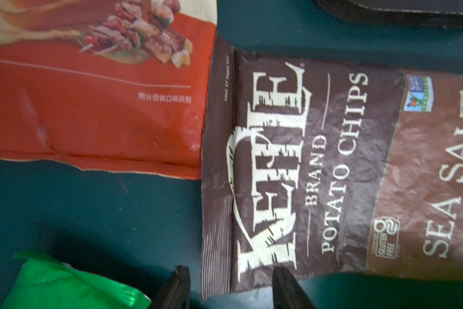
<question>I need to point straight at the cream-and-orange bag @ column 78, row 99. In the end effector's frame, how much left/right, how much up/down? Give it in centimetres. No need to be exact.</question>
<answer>It's 9 centimetres to the left and 7 centimetres up in the gripper's frame.</answer>
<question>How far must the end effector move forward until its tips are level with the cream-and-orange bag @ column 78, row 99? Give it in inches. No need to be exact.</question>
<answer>2 inches.</answer>
